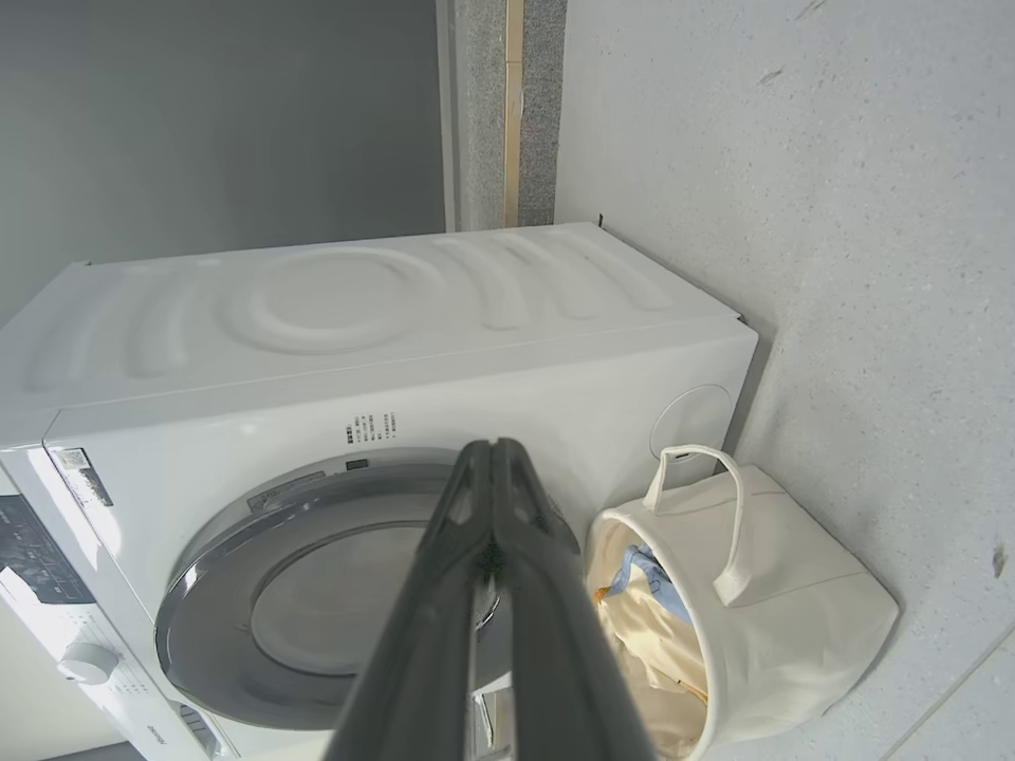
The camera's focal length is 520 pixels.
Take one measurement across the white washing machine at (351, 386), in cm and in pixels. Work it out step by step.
Actual size ≈ 84.6 cm
Opposite edges: (29, 625), (570, 225)
Size in the image = √((570 - 29)² + (625 - 225)²) = 673 px
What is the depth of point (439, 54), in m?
1.111
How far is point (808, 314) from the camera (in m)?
0.521
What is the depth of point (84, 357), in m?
0.493
